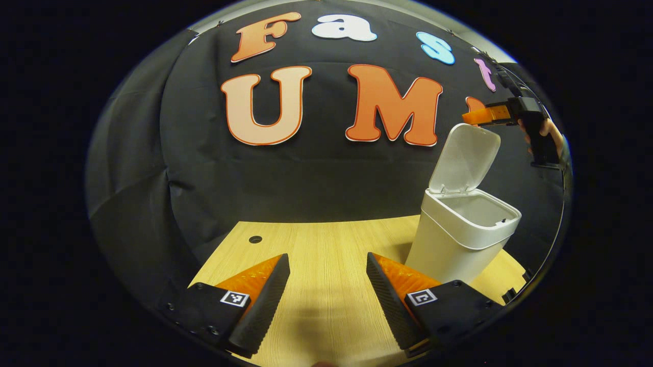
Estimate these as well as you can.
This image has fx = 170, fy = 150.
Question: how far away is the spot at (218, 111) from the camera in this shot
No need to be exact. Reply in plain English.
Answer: I'd estimate 17 inches.

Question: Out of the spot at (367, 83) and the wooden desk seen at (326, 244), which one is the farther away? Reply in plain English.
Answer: My answer is the wooden desk seen at (326, 244).

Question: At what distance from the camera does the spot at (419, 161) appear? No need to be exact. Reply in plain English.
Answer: Maybe 22 inches.

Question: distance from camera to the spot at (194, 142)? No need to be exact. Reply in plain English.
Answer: 17 inches from the camera.

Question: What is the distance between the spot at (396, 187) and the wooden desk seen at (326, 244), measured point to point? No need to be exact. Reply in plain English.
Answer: Roughly 14 inches in a straight line.

